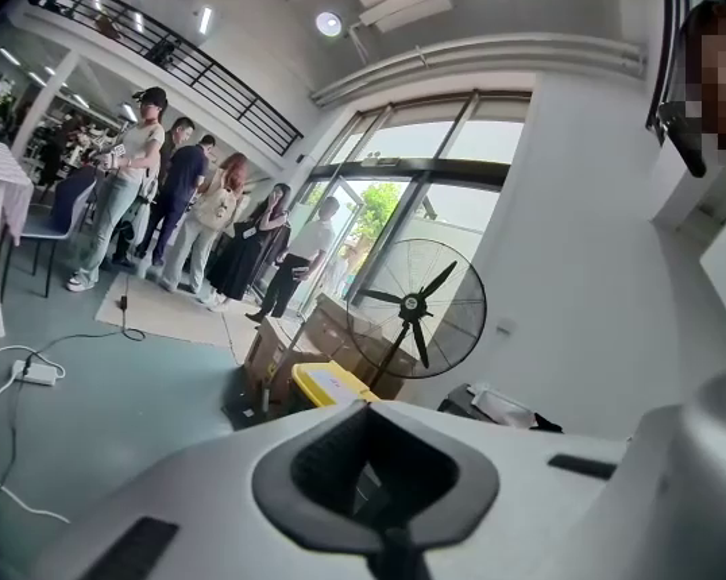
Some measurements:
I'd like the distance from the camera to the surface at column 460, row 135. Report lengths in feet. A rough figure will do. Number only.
7
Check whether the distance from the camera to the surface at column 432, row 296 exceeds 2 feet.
yes
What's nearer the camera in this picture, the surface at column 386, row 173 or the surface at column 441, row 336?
surface at column 441, row 336
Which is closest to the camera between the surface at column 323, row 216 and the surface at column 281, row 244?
surface at column 323, row 216
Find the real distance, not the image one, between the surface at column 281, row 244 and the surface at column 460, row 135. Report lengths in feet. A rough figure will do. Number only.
10
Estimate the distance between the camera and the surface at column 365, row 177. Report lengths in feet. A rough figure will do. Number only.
10
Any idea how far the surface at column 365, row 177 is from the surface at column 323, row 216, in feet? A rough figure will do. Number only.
4
